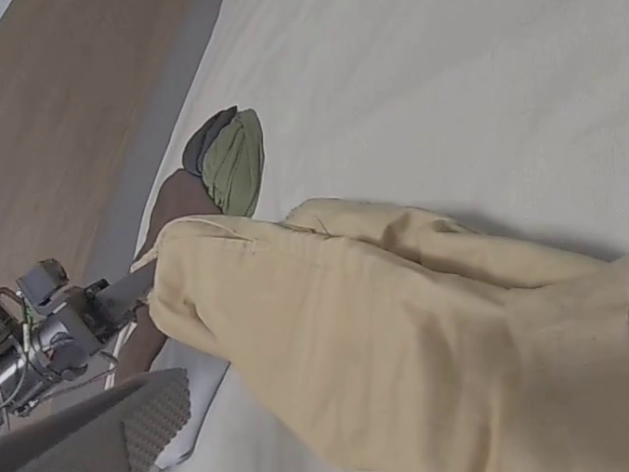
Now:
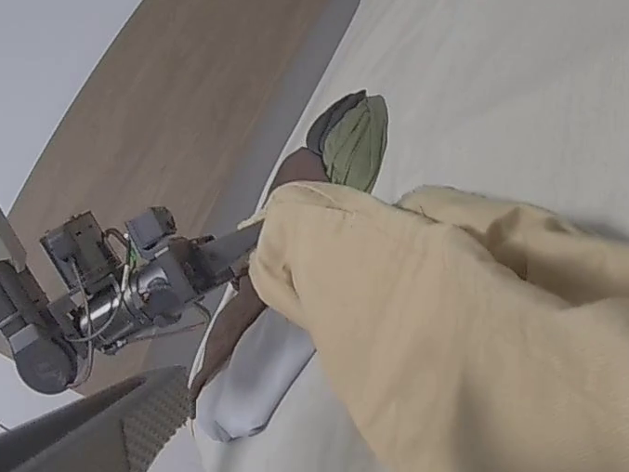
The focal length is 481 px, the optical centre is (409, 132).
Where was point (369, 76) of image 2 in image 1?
[237, 91]
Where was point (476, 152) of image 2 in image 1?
[352, 162]
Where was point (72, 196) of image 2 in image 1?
out of view
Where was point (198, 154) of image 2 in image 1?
[71, 188]
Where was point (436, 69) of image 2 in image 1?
[304, 81]
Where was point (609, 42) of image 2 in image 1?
[464, 53]
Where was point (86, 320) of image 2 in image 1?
out of view
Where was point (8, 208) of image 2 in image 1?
out of view
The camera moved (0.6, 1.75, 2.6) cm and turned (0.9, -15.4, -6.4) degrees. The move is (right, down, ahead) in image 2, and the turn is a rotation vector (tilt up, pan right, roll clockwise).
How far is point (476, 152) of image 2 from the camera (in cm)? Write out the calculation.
In image 1: (352, 162)
Lens distortion: small
Corrected for the turn = (352, 162) rotated by (-0.9, 15.4, 6.4) degrees = (478, 170)
Disparity in y = 170 − 152 = 18 px
Pixels from centre = 170 − 132 = 38 px
Depth = (focal length × move down − pixels from centre × move ahead) / disparity = (481 × 1.75 − 38 × 2.6) / 18 = (841.75 − 98.8) / 18 = 742.95 / 18 = 41.3 cm
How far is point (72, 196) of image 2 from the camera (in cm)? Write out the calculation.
In image 1: out of view, so can't triangulate
Estimated depth ≈ 89.3 cm
